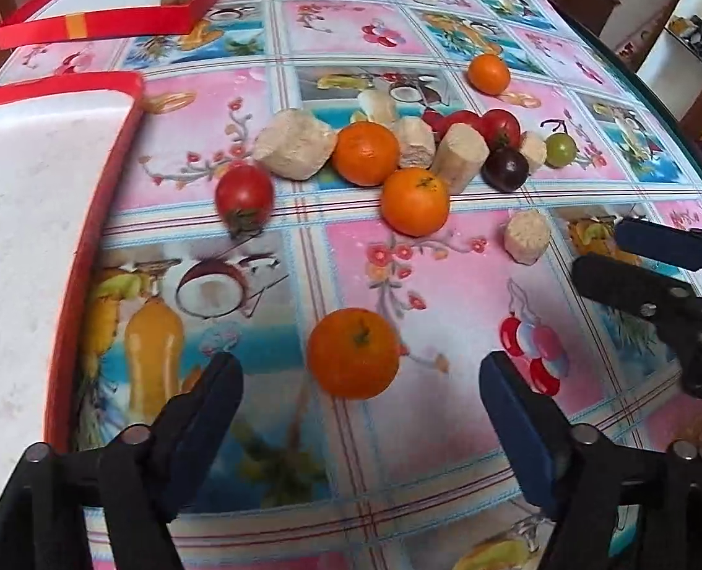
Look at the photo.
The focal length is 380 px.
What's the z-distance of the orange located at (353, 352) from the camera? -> 13.2 centimetres
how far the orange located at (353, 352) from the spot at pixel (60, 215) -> 17.3 centimetres
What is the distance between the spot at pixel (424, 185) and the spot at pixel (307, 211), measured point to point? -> 6.1 centimetres
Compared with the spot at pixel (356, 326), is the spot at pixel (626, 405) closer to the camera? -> no
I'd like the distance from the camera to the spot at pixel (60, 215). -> 16.3 centimetres
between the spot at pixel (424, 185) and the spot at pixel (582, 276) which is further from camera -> the spot at pixel (424, 185)
